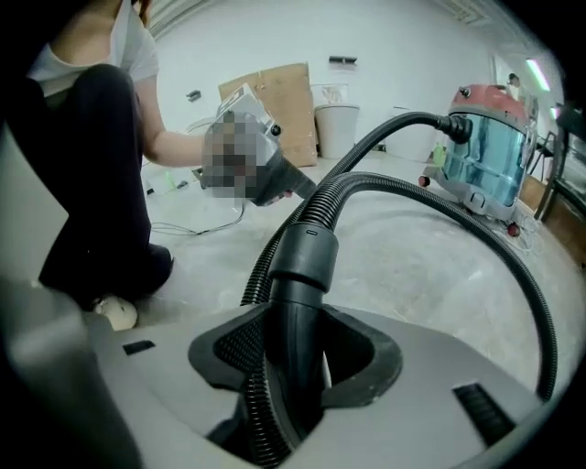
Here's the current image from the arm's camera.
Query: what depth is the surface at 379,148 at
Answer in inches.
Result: 54in.
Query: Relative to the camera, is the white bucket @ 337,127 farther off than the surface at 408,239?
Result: Yes.
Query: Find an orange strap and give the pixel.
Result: Not in view.
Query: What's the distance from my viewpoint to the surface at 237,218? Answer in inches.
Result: 17in.
